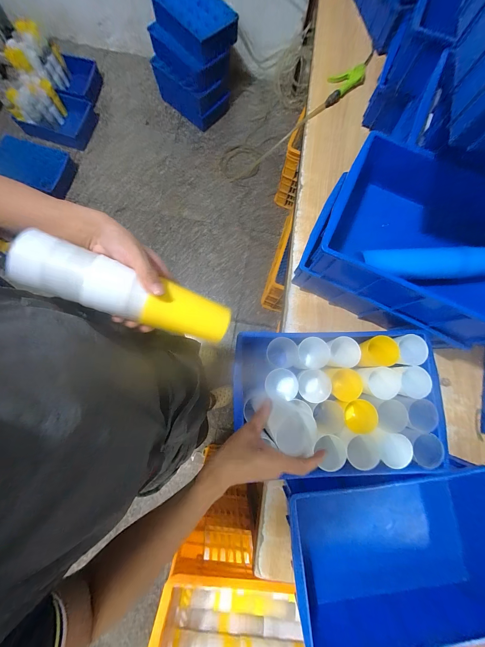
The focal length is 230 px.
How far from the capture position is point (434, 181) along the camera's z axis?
47.7 cm

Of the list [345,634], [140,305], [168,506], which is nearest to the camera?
[140,305]

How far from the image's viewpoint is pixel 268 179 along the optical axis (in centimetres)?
147.7

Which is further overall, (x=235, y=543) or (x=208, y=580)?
(x=235, y=543)

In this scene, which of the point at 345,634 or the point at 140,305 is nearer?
the point at 140,305

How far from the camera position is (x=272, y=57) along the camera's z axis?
4.712ft

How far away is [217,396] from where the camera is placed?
3.924 feet

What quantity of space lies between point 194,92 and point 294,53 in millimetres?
638

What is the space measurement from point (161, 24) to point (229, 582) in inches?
84.06

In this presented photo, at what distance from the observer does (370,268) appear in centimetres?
39.2

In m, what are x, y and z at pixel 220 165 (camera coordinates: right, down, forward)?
(-0.139, -0.983, 1.439)

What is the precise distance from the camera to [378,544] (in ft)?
1.656

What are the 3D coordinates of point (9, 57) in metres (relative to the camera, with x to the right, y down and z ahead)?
(-1.221, -1.396, 1.214)

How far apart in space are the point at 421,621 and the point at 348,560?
0.431ft

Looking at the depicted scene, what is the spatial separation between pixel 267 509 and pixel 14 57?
2307 millimetres

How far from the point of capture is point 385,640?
1.343ft

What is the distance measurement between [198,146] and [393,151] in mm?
1375

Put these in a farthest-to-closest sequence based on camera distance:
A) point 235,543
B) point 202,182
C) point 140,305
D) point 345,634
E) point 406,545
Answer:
point 202,182
point 235,543
point 406,545
point 345,634
point 140,305

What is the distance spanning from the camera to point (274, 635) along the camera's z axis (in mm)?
685

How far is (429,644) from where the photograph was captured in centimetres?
40.0

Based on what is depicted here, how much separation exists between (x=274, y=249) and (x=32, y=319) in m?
1.314

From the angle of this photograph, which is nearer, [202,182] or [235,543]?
[235,543]

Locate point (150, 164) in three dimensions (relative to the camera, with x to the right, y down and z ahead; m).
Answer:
(-0.565, -0.983, 1.427)
